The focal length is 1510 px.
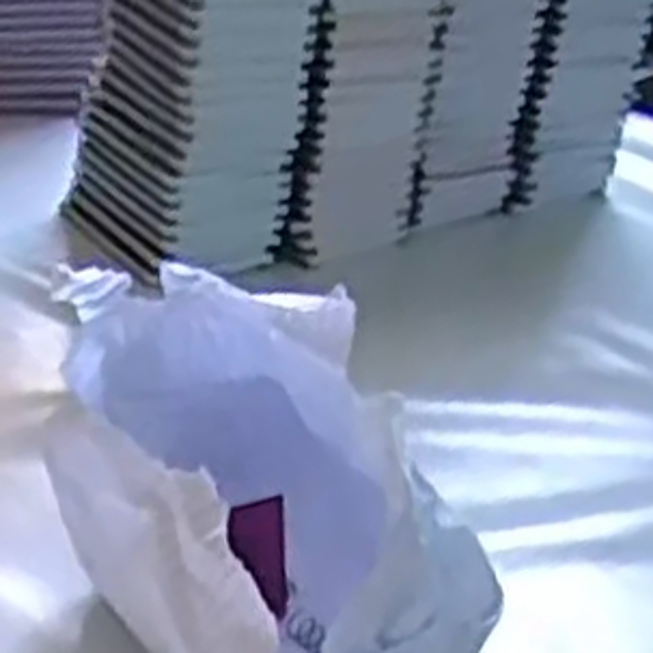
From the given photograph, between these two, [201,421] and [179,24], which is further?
[179,24]

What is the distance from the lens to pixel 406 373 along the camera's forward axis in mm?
1029

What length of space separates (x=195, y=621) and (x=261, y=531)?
0.610 feet

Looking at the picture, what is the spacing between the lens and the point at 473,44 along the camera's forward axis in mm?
1058

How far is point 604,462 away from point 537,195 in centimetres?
36.5

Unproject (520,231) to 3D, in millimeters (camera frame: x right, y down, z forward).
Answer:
(146, -71, 1163)

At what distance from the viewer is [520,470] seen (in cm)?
83.5

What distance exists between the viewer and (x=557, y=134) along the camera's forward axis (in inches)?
44.93

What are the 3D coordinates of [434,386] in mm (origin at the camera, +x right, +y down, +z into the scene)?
(72, 41, 1016)

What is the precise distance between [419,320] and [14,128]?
0.37 meters

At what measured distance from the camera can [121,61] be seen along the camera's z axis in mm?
962

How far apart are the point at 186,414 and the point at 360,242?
1.283 feet

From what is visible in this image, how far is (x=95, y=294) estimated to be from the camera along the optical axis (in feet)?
2.08

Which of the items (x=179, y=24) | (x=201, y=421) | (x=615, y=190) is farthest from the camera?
(x=615, y=190)

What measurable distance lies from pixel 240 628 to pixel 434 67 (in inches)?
24.34

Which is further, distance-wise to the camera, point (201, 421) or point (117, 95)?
point (117, 95)

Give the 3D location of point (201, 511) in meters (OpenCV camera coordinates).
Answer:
(-0.044, 0.066, 0.531)

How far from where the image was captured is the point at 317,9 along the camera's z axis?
3.160ft

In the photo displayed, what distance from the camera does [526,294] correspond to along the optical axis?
1097mm

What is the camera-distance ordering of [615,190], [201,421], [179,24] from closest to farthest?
1. [201,421]
2. [179,24]
3. [615,190]

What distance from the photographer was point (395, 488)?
52.5 cm

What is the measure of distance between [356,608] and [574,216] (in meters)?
0.69
